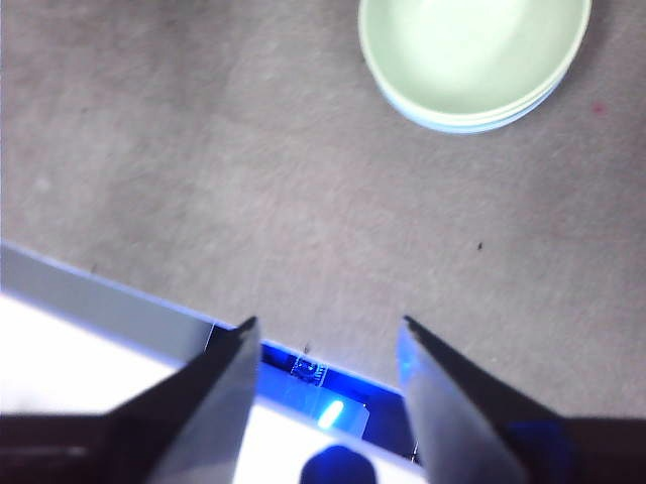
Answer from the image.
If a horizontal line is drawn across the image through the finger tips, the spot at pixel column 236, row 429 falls below it.
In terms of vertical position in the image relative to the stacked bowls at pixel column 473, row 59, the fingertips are further down.
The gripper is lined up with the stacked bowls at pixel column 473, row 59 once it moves 11.2 centimeters to the right and 7.5 centimeters up.
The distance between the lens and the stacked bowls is 35.5 centimeters.
